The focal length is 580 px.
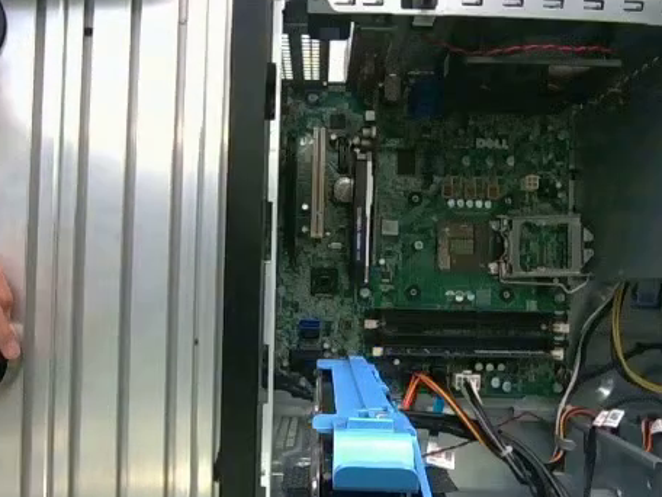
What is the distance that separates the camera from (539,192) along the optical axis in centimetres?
46.5

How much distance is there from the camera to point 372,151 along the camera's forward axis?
0.399 m

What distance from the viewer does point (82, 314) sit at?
1.553 feet

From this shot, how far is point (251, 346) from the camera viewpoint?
300 millimetres

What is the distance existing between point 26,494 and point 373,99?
43.2 centimetres

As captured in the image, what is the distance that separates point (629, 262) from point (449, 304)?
0.133 m

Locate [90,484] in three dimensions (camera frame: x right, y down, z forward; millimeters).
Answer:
(-199, 195, 463)

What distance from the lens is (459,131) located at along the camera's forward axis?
462mm

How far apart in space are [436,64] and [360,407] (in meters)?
0.307

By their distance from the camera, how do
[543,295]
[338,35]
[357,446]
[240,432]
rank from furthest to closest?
[543,295] > [338,35] > [240,432] > [357,446]

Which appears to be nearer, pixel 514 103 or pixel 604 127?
pixel 514 103

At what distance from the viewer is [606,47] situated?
340 millimetres

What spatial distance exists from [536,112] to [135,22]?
1.104 ft

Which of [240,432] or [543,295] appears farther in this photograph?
[543,295]

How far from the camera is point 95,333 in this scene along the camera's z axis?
1.546 feet

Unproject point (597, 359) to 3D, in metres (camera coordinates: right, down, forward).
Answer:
(0.215, 0.090, 0.463)

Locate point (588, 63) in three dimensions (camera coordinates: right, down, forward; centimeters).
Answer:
(14.6, -10.5, 33.0)

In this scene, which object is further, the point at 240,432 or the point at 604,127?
the point at 604,127

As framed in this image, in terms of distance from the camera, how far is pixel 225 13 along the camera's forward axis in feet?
1.621

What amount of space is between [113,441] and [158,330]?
0.322 ft

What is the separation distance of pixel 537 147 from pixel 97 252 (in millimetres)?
370

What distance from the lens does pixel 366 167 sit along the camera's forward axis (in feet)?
1.297

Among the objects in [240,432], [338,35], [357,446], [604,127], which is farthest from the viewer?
[604,127]
